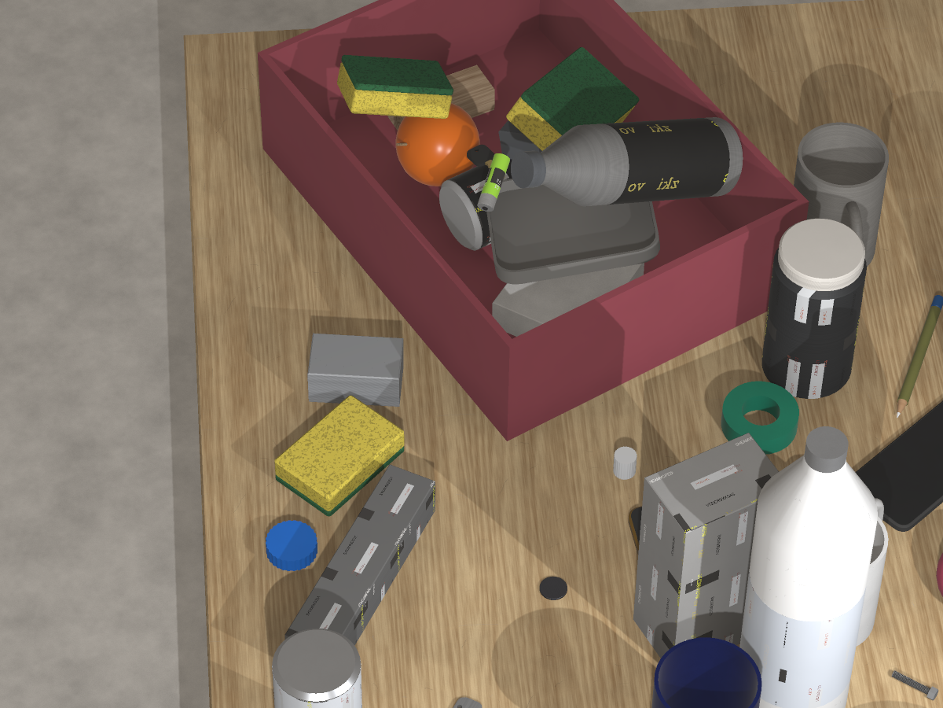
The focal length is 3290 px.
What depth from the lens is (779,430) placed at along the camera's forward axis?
8.943ft

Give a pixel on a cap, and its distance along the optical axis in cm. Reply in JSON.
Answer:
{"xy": [291, 545], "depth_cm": 265.1}

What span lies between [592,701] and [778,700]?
0.496ft

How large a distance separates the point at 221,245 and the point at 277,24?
1.268 m

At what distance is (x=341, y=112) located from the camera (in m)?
2.974

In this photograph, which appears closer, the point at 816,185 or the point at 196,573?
the point at 816,185

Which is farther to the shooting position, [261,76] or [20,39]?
[20,39]

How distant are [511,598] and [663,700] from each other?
0.767 ft

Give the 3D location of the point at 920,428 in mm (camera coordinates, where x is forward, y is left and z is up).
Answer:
(2743, -374, -62)

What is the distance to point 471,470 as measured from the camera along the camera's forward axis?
272.0cm

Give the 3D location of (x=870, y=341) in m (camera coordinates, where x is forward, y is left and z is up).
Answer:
(2.816, -0.341, 0.011)

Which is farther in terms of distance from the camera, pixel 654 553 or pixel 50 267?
pixel 50 267

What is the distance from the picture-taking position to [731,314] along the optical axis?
2.806 meters

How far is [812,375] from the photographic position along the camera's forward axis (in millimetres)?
2742

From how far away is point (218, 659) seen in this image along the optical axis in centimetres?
259.4

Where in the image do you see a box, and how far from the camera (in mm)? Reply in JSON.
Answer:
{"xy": [698, 544], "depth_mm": 2470}

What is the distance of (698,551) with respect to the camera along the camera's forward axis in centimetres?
247.6

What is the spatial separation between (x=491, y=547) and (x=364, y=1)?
5.228ft

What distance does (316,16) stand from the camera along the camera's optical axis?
4.119m
